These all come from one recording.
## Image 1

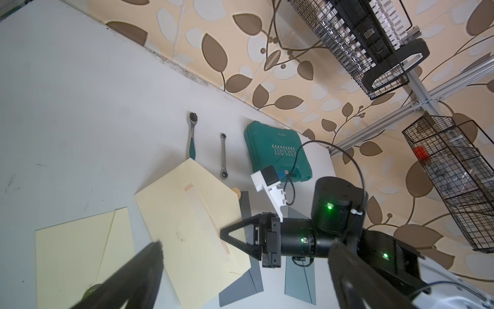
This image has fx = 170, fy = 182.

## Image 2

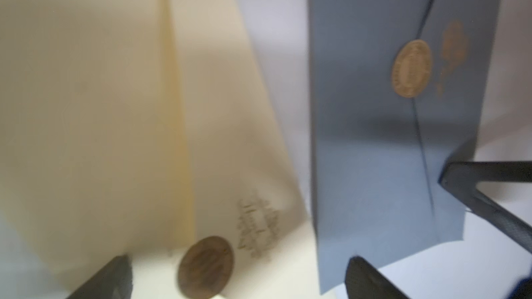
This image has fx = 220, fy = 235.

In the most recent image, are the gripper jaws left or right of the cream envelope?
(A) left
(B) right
B
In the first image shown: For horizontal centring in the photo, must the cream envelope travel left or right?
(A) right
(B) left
A
